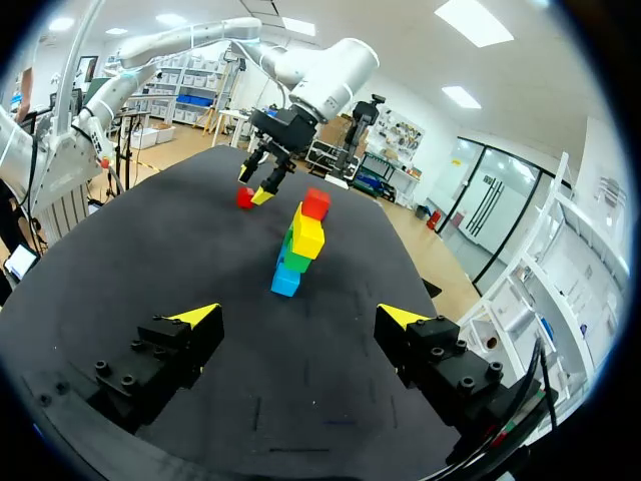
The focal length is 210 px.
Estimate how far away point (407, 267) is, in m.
0.483
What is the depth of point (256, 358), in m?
0.187
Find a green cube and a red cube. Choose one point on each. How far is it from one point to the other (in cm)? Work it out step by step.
Green cube: at (296, 263), depth ≈ 26.8 cm
Red cube: at (316, 199), depth ≈ 27.8 cm
Offset in the image plane ≈ 8.6 cm
Depth offset = 27.8 − 26.8 = 1.0 cm
Total distance = √(offset in the image plane² + depth offset²) = √(8.6² + 1.0²) = 8.7 cm
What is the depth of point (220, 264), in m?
0.275
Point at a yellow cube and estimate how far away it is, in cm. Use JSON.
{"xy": [307, 243], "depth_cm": 25.0}
